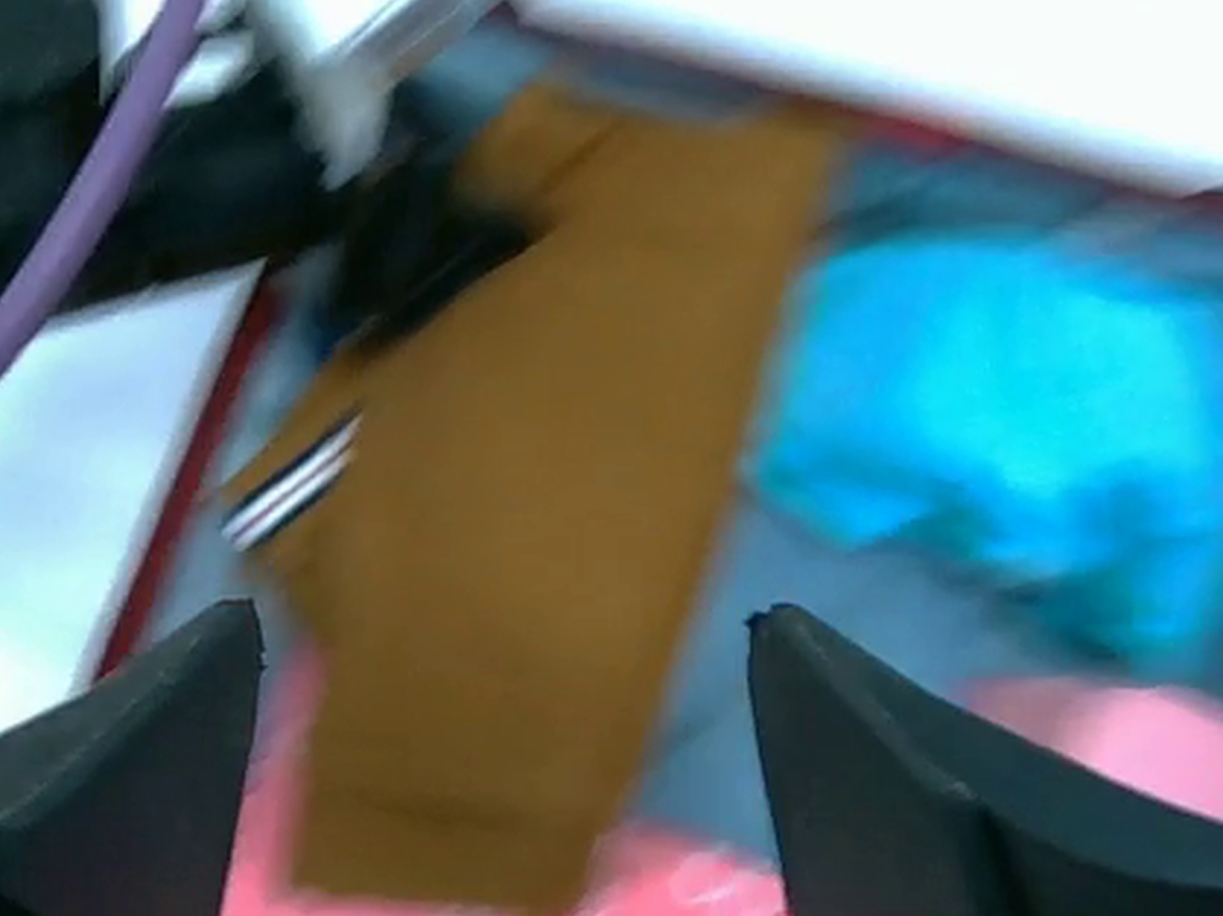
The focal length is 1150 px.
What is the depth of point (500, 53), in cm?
43.9
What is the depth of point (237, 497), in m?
0.42
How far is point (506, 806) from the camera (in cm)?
34.6
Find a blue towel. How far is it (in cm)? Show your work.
Location: (1005, 401)
Opposite edges: (974, 563), (1089, 257)
Span in the image = √((1089 − 974)² + (563 − 257)²) = 327 px
Actual span ≈ 10.5 cm
Distance = focal length × actual span ÷ span in the image = 1150 × 10.5 ÷ 327 = 36.9 cm
